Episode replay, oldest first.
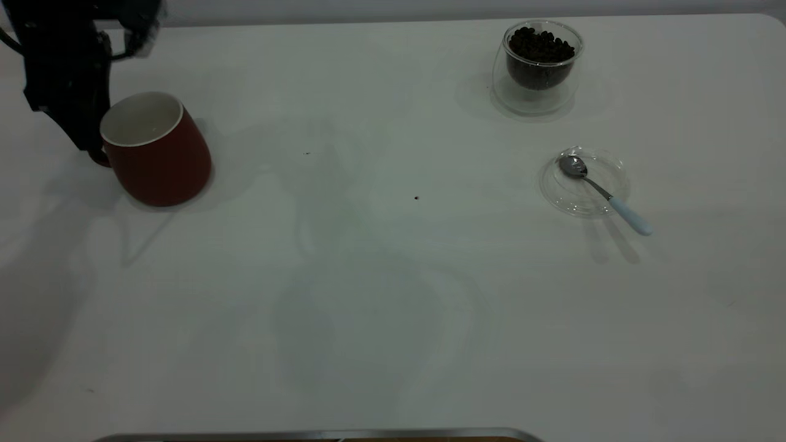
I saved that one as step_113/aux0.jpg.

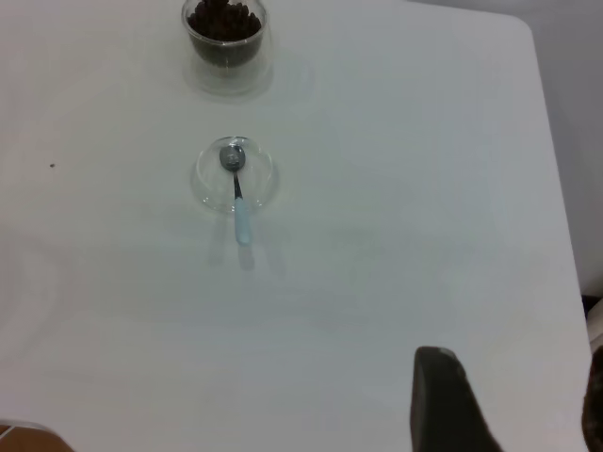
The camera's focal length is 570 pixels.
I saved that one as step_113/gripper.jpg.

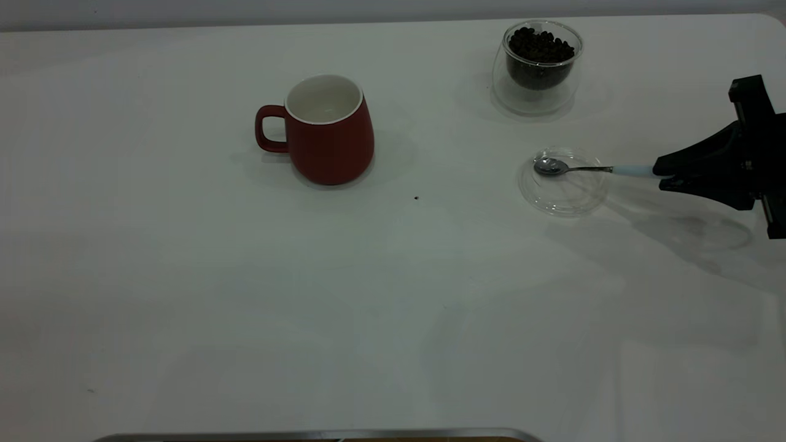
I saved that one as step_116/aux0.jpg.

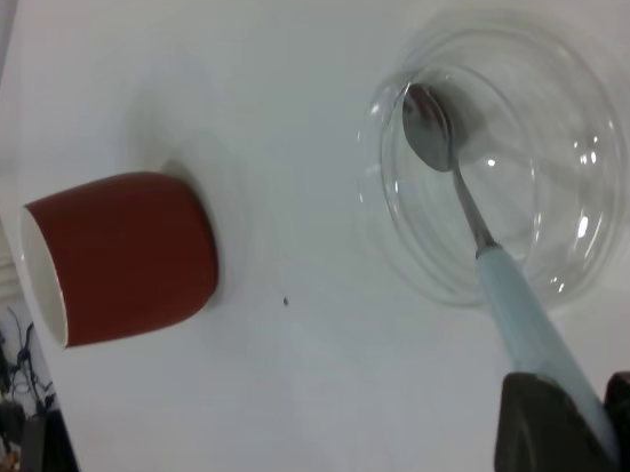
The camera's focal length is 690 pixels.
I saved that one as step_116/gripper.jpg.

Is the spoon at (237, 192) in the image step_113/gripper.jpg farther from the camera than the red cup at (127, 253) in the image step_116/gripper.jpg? Yep.
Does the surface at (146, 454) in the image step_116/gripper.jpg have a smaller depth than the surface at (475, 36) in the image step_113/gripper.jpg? Yep.
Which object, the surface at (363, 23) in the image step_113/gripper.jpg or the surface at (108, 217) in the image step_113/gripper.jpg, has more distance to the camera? The surface at (363, 23) in the image step_113/gripper.jpg.
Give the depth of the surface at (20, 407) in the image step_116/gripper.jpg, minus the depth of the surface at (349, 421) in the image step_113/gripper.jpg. 124.8 centimetres.
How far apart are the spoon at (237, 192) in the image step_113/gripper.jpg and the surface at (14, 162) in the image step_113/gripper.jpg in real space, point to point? ~21.1 centimetres.
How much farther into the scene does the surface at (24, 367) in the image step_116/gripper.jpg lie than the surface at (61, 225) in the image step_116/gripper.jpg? ~112.8 centimetres.
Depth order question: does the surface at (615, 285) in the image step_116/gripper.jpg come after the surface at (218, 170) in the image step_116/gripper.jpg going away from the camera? Nope.
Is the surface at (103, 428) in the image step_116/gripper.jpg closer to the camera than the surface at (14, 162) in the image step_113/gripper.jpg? Nope.
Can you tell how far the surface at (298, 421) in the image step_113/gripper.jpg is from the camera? ~44.6 centimetres.
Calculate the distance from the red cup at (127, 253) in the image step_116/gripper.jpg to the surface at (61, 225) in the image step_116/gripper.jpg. ~3.5 centimetres.
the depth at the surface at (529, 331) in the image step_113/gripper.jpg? ~50.3 centimetres.
